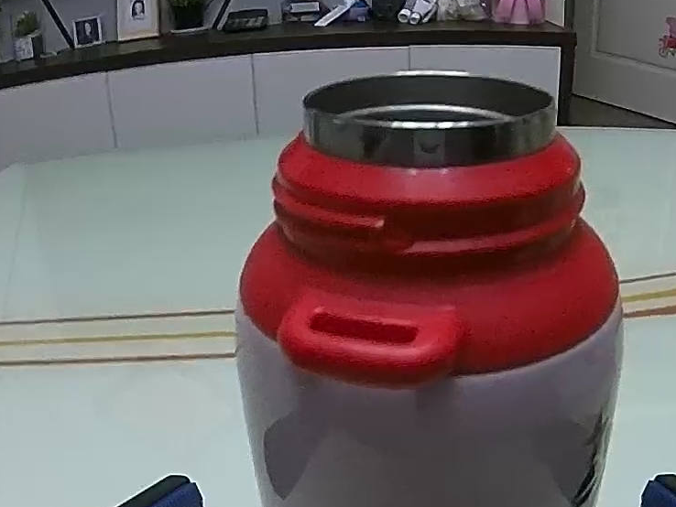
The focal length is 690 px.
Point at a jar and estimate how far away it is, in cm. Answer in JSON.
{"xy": [428, 295], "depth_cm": 10.3}
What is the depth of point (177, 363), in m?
0.290
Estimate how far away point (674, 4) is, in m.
2.120
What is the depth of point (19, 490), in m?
0.219
